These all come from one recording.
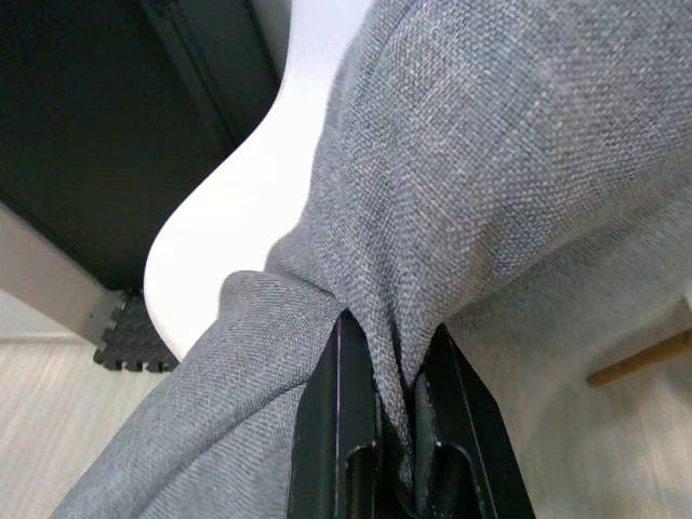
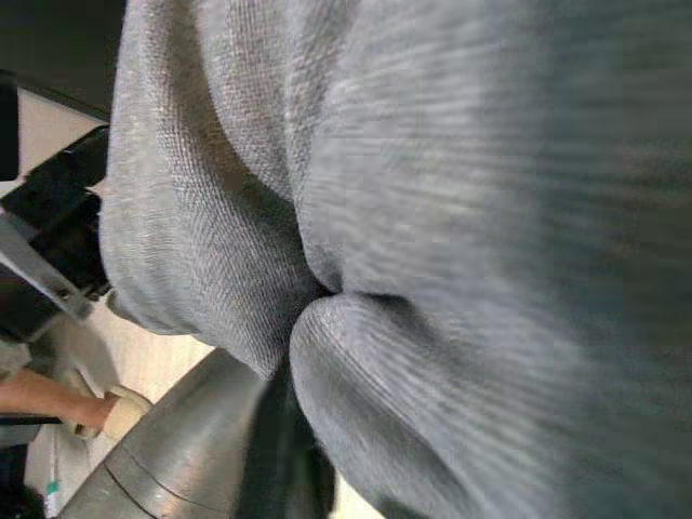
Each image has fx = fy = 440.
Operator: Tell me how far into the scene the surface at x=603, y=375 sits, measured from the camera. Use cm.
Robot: The depth is 5.6 cm.
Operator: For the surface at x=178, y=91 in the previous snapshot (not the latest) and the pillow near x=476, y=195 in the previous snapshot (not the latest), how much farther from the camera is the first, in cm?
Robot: Roughly 52.4 cm farther from the camera.
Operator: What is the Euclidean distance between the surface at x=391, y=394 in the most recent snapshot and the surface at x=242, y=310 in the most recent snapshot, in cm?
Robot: They're about 3.7 cm apart.
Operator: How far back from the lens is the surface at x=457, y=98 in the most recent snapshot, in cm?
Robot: Roughly 6.0 cm from the viewpoint.
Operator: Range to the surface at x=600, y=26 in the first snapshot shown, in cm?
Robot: I'd estimate 6.8 cm.
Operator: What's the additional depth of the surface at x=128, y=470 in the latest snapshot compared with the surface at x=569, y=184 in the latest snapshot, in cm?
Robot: Close to 15.8 cm.
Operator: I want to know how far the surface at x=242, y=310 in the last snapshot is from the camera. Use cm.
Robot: I'd estimate 8.5 cm.
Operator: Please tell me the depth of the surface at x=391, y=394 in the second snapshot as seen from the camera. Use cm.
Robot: The surface at x=391, y=394 in the second snapshot sits about 6.1 cm away.
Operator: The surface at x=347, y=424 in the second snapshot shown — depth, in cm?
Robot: That's 6.5 cm.
